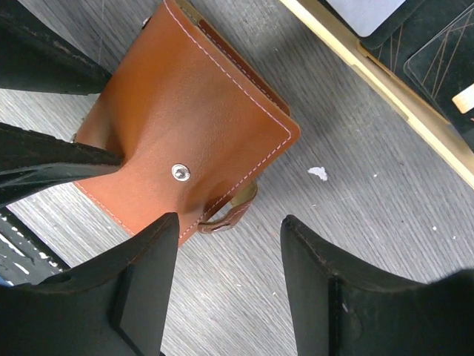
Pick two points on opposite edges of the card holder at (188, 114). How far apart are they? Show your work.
Physical size ≈ 10.1 cm
Edges: (120, 224), (239, 56)
Apparent size = sqrt((239 - 120)^2 + (224 - 56)^2) = 206 px
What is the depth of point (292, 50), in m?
0.136
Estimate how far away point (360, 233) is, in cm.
17.5
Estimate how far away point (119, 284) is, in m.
0.073
